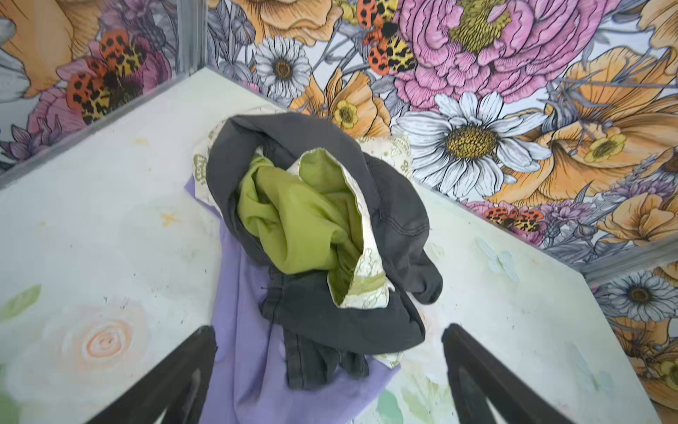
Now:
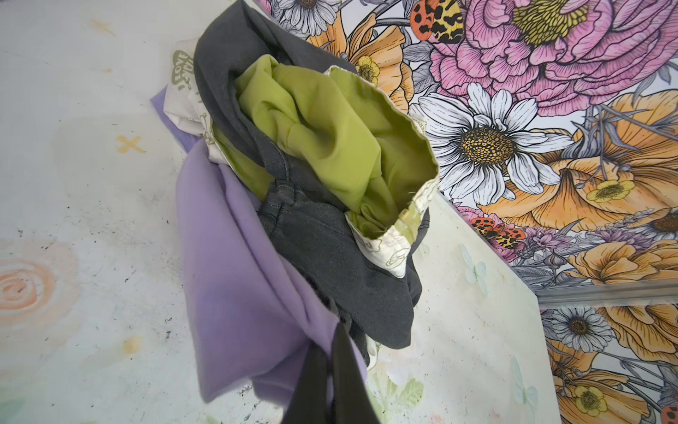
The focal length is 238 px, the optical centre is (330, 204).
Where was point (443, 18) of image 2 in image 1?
[395, 54]
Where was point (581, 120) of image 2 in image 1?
[545, 96]
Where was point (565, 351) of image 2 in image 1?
[635, 326]
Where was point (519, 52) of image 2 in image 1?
[466, 60]
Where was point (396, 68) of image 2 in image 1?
[369, 102]
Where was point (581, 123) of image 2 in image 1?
[547, 98]
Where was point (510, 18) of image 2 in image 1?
[448, 38]
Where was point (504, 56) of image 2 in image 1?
[456, 66]
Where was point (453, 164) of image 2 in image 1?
[446, 166]
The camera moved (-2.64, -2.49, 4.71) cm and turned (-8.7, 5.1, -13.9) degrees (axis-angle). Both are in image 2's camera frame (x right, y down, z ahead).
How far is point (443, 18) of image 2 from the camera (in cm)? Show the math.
In image 1: (395, 54)
Lens distortion: small, but non-square pixels can throw off triangulation
Estimated depth ≈ 38.6 cm
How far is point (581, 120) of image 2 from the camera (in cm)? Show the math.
In image 1: (545, 96)
Lens distortion: small, but non-square pixels can throw off triangulation
Estimated depth ≈ 41.7 cm
